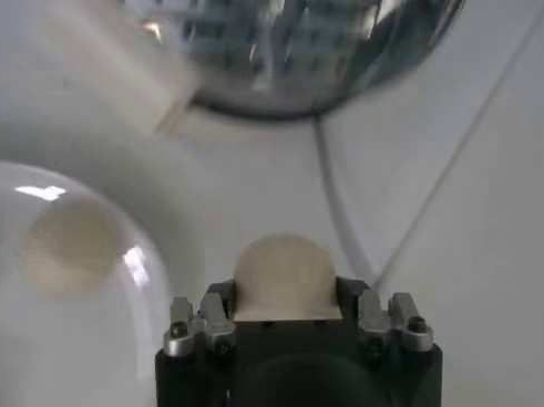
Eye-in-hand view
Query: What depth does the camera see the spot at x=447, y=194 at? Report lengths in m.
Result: The spot at x=447, y=194 sits about 0.530 meters away.
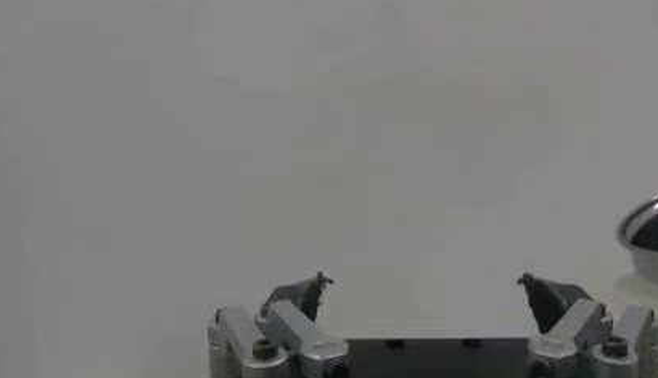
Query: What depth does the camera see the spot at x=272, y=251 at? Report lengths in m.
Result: The spot at x=272, y=251 sits about 0.678 meters away.
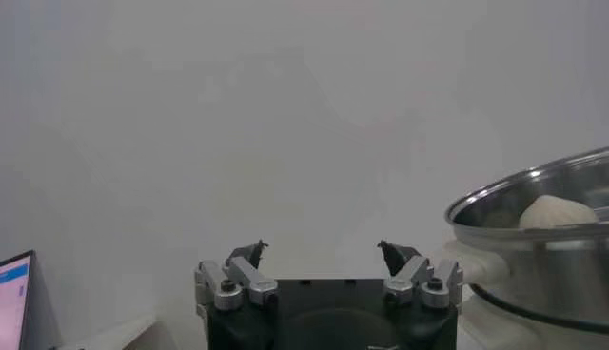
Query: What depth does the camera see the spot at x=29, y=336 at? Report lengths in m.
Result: The spot at x=29, y=336 sits about 0.677 meters away.
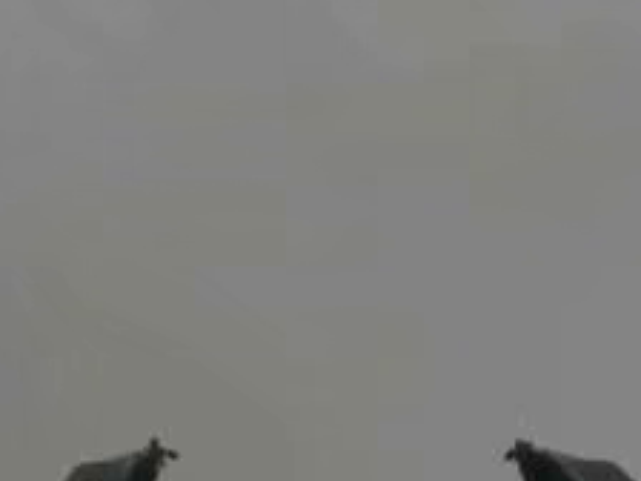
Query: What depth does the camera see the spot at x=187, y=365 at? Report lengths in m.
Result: The spot at x=187, y=365 sits about 0.652 meters away.
